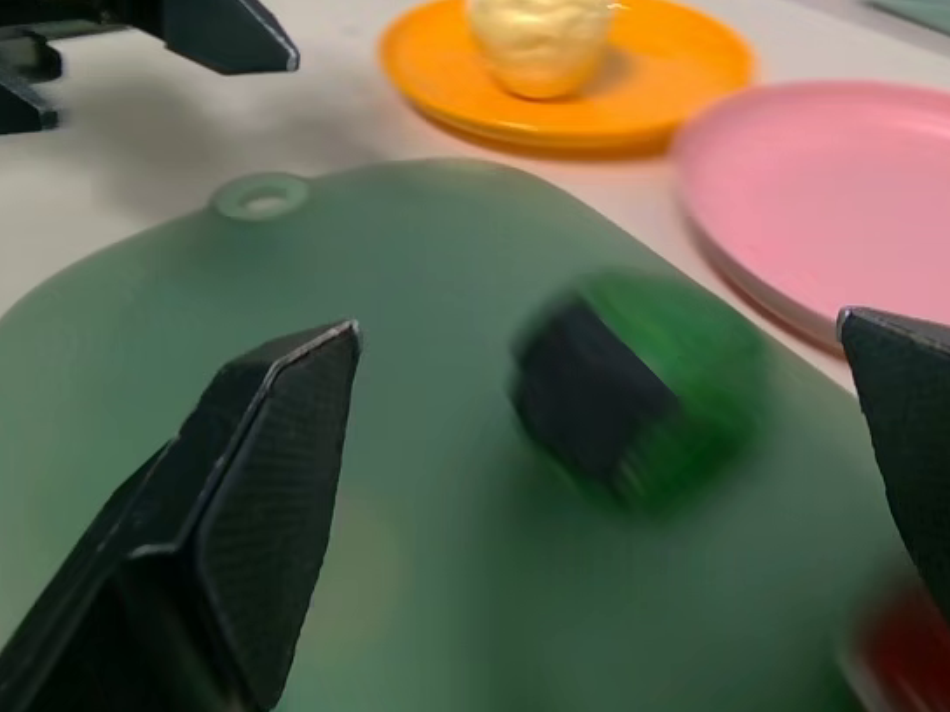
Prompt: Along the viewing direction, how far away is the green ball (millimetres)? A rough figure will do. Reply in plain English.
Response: Looks like 146 millimetres.

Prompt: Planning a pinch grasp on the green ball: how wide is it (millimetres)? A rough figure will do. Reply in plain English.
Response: Roughly 54 millimetres.

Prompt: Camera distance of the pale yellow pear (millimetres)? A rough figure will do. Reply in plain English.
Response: 312 millimetres from the camera.

